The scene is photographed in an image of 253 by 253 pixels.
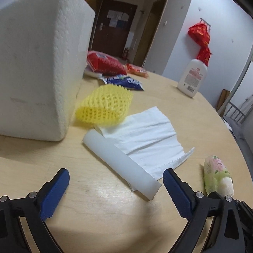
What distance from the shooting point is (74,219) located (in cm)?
7.9

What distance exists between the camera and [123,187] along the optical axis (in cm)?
11.9

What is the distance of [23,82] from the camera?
0.067 meters

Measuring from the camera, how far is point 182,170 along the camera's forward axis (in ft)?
0.518

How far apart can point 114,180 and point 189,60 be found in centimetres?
179.5

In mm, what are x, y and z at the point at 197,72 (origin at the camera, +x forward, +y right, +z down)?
(344, 254, -194)

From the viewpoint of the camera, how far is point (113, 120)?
15.6cm

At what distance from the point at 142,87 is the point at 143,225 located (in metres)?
0.296

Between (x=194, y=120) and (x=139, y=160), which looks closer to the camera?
(x=139, y=160)

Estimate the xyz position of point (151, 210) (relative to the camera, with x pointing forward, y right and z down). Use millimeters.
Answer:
(107, 29, 91)

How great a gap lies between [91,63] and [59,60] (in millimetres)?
200

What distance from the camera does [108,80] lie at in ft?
0.824

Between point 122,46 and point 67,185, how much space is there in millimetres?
4159

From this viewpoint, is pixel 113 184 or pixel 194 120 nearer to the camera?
pixel 113 184

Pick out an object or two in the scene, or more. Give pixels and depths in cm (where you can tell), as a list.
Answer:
- yellow foam net (103, 105)
- white paper towel (146, 134): 16.8 cm
- big white styrofoam block (21, 74): 6.2 cm
- blue packet (126, 81): 26.9 cm
- wooden table (17, 175): 8.4 cm
- white foam tube (120, 163): 12.8 cm

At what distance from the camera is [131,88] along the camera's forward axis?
0.278 metres

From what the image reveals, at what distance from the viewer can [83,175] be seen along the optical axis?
116 mm
